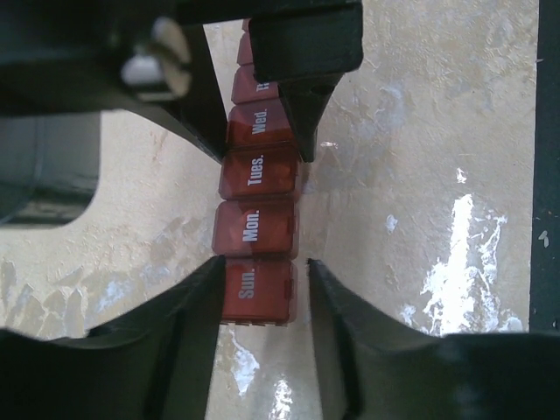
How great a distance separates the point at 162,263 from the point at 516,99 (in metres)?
0.237

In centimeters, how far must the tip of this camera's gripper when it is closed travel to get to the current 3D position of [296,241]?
1.8

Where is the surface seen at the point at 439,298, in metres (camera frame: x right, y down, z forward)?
(0.081, 0.045, 0.179)

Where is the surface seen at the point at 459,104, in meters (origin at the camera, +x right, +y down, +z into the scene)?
(0.104, -0.065, 0.203)

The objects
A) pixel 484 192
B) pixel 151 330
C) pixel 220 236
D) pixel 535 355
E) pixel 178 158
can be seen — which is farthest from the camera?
pixel 178 158

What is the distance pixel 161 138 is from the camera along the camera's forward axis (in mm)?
244

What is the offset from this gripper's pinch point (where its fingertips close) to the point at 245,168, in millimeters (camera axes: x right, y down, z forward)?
(-12, -46, 20)

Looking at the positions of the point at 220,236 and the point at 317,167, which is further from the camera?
the point at 317,167

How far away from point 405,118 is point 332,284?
138 mm

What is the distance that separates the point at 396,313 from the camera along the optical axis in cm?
18.2

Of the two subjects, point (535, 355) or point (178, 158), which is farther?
point (178, 158)

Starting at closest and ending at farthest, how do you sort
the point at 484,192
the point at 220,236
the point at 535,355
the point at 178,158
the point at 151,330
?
the point at 535,355, the point at 151,330, the point at 220,236, the point at 484,192, the point at 178,158

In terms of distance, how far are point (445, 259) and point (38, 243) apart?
272mm

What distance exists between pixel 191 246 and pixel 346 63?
171 millimetres

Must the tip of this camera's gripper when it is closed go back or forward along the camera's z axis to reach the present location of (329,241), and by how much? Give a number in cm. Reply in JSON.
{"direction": "forward", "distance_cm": 5.1}

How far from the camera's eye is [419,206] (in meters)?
0.193

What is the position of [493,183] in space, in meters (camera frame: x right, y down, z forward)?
(0.115, -0.016, 0.187)

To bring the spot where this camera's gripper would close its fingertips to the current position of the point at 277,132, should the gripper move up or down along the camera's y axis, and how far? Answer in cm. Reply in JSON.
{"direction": "up", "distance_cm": 6.5}

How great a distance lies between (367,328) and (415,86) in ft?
0.594

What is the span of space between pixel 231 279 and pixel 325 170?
0.315 ft

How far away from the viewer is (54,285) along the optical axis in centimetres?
23.3

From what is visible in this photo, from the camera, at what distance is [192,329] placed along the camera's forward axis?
96 millimetres

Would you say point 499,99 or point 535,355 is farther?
point 499,99

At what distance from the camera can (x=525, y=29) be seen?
8.09 inches

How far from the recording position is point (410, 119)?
20.7cm

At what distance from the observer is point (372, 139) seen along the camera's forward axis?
209 mm

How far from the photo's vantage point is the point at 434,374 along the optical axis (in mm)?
41
